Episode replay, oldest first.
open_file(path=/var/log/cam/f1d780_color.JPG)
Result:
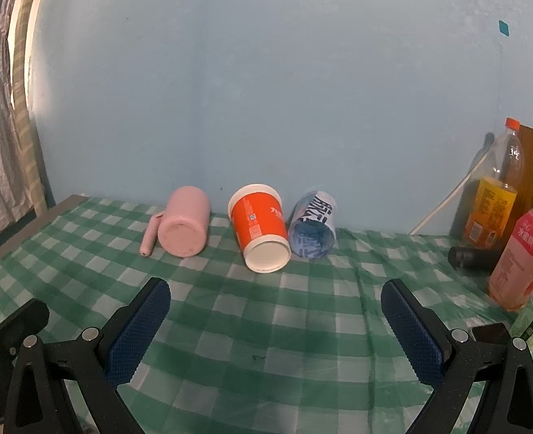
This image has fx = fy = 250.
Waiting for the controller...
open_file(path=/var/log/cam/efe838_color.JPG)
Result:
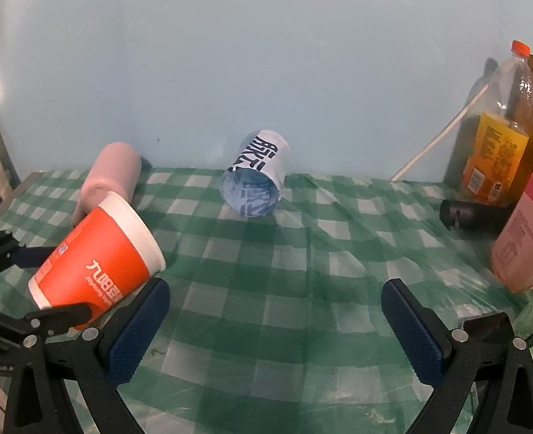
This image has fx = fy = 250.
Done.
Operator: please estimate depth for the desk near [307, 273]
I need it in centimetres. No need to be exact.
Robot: around 23 centimeters
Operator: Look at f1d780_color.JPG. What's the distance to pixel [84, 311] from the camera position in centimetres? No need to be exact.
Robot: around 23 centimeters
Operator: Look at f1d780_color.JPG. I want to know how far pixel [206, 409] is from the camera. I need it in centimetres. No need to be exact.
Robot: around 16 centimeters
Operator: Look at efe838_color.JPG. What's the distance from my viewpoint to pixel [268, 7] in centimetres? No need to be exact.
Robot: around 23 centimeters
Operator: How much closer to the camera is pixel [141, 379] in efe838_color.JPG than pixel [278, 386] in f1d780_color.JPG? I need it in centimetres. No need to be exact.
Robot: 4 centimeters
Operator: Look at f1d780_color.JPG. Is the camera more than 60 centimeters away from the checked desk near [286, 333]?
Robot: no
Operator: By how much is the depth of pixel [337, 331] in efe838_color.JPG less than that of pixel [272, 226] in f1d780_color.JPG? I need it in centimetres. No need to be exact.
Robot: 14 centimeters
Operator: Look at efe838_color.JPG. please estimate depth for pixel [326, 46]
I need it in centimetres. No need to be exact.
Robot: around 25 centimeters
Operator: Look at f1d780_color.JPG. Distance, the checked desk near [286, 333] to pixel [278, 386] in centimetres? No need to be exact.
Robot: around 7 centimeters
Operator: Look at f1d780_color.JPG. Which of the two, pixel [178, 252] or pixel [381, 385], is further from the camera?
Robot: pixel [178, 252]
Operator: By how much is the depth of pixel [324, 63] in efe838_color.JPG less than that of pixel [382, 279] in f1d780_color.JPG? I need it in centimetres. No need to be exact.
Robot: 5 centimeters
